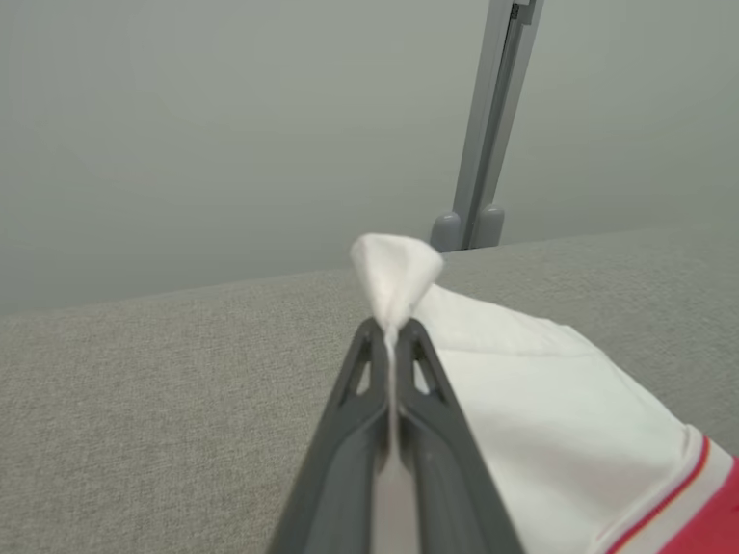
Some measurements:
Which sits further from the lens, the spot at (718,263) or the spot at (51,325)?
The spot at (718,263).
Where along the depth axis is the spot at (213,331), counting from the camera?
26.9 centimeters.
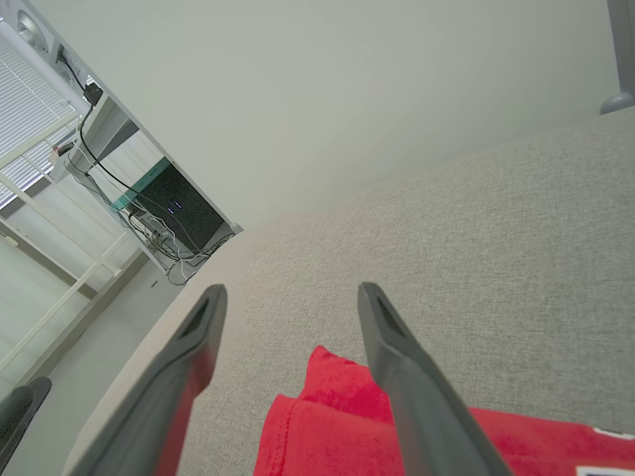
Which sits further from the lens, the spot at (256,267) or the spot at (69,267)?
The spot at (69,267).
Where along the depth axis is the spot at (481,80), counting from the camera?
49.8 centimeters.
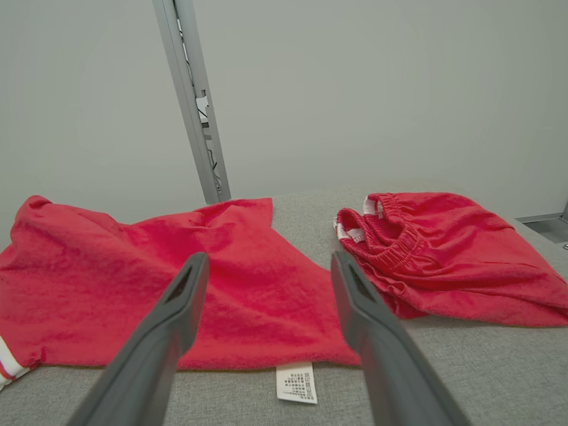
Which sits further from the lens, the spot at (436,332) or the spot at (48,132)?
The spot at (48,132).
Where along the depth axis is the spot at (284,181), counting from the camera?
73.3 centimeters.
